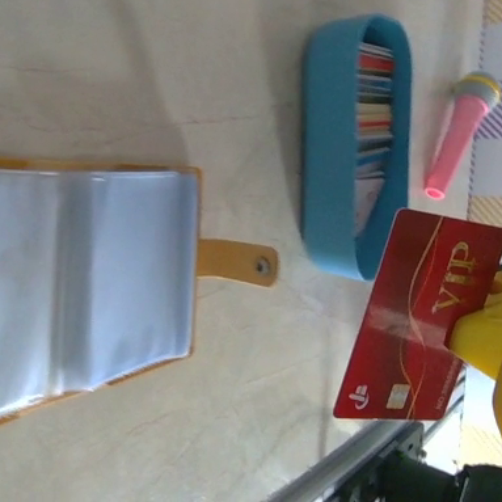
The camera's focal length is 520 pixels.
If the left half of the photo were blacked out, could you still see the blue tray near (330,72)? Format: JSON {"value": "yes"}
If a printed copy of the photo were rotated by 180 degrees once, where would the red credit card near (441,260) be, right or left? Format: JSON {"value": "left"}
